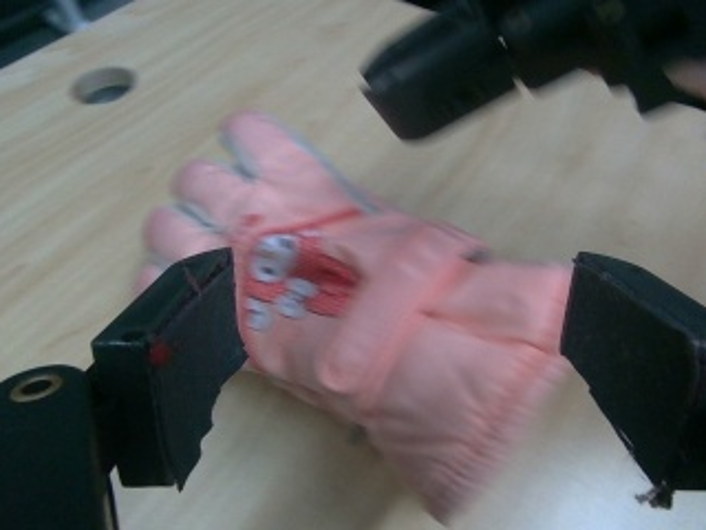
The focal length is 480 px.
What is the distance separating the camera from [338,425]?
0.229 metres

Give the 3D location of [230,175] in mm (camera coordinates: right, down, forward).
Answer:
(-56, -41, 220)

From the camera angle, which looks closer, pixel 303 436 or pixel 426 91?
pixel 426 91

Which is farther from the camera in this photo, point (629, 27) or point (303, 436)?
point (303, 436)

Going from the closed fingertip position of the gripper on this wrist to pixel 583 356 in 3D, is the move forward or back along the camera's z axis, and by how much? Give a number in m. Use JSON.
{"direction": "back", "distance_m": 0.020}

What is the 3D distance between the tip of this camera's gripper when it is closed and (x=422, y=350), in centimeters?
5.0

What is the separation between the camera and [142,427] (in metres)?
0.070

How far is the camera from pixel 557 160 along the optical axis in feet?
1.096

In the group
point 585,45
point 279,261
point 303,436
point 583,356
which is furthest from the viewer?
point 303,436

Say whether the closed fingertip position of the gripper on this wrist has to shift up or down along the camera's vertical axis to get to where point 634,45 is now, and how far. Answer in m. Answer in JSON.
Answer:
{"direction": "up", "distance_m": 0.057}

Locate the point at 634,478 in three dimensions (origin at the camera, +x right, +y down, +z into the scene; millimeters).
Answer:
(129, 97, 216)

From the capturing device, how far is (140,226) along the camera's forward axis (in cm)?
30.0

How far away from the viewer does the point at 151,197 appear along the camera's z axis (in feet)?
1.028

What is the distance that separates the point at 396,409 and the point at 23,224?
0.898 feet

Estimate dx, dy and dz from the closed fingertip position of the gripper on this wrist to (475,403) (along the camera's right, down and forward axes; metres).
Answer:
(0.027, 0.035, 0.034)

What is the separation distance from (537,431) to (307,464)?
11.0cm

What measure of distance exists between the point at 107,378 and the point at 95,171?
1.004 feet

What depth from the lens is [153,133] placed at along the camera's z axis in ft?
1.144

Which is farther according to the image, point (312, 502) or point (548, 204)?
point (548, 204)

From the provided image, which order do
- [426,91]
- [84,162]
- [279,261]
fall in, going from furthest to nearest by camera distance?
[84,162]
[279,261]
[426,91]

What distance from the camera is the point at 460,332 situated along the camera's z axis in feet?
0.520

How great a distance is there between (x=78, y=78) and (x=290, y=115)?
0.182 meters

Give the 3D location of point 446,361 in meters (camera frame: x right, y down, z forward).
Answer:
(0.030, 0.031, 0.154)

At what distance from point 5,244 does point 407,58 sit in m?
0.276

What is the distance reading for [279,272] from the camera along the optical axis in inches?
7.49

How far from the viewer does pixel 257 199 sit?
0.206 meters

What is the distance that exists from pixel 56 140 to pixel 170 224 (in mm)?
194
